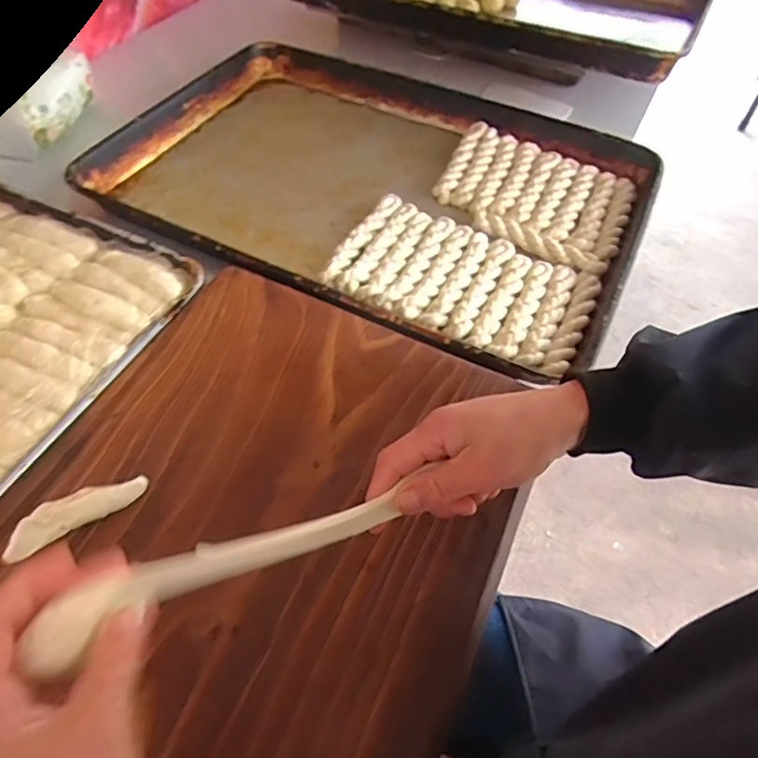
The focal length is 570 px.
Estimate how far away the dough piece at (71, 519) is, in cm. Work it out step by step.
Edge pixels: (2, 552), (147, 478)
True span ≈ 11.2 cm
Span in pixels = √((147 − 2)² + (552 − 478)²) = 163 px
Depth = focal length × true span ÷ span in pixels = 570 × 11.2 ÷ 163 = 39.2 cm
